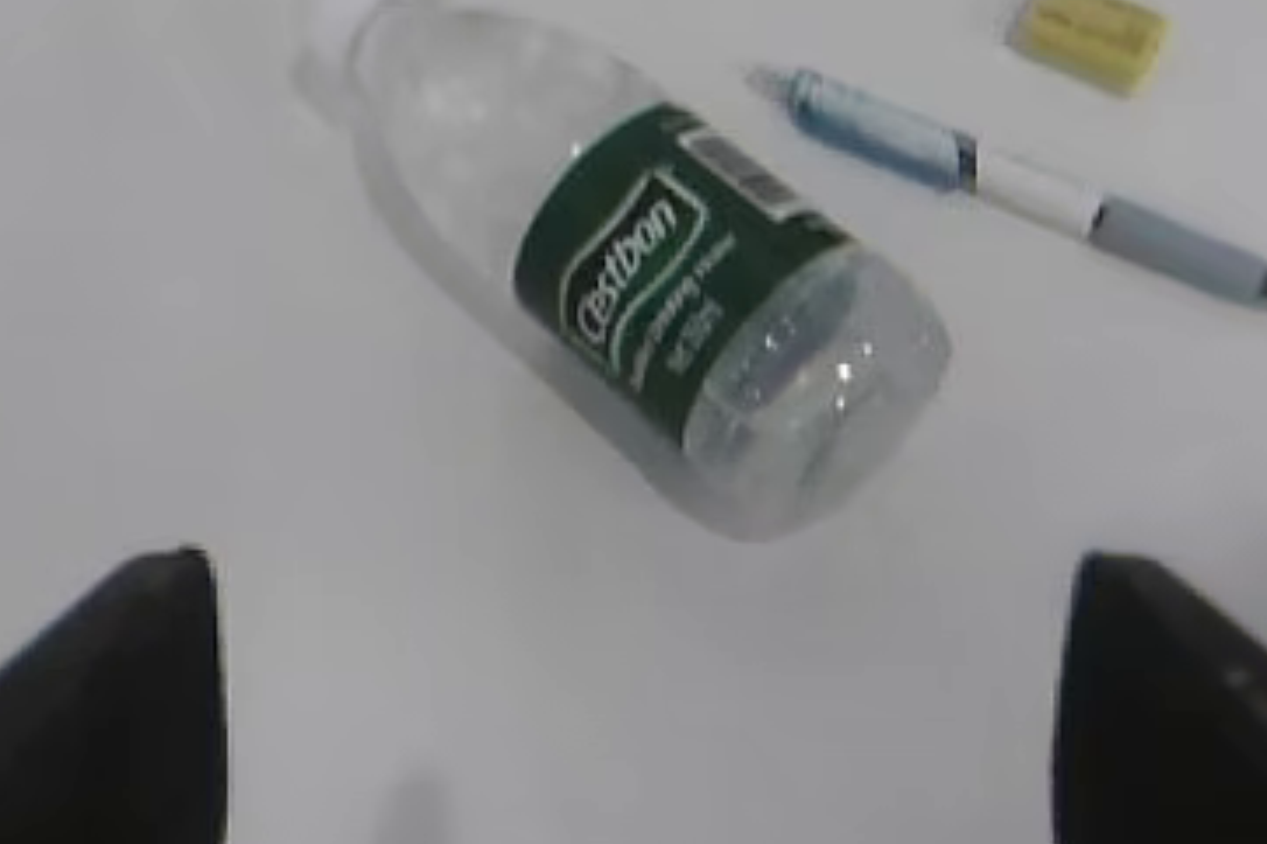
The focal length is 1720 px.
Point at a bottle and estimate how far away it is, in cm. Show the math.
Location: (757, 334)
Endpoints: (521, 307), (701, 125)
Size in pixels = sqrt((701 - 521)^2 + (307 - 125)^2) = 256 px
Real size ≈ 5.6 cm
Depth = focal length * real size / size in pixels = 1720 * 5.6 / 256 = 37.6 cm
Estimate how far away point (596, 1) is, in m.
0.47
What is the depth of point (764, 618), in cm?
36.2
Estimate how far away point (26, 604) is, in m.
0.37
